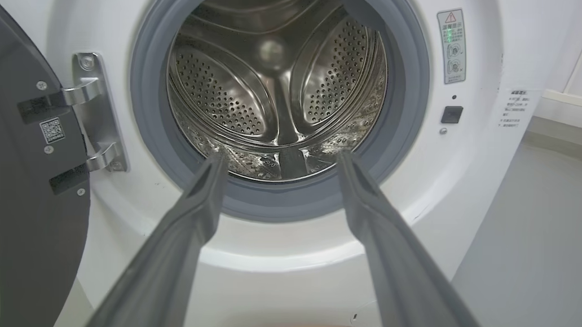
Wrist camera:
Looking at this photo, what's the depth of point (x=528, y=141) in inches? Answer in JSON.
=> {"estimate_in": 53.1}
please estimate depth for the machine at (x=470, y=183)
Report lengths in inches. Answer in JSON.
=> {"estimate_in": 15.1}
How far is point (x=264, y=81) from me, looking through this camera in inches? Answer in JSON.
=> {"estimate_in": 27.3}
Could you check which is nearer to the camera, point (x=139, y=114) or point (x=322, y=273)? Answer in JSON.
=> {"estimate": "point (x=139, y=114)"}
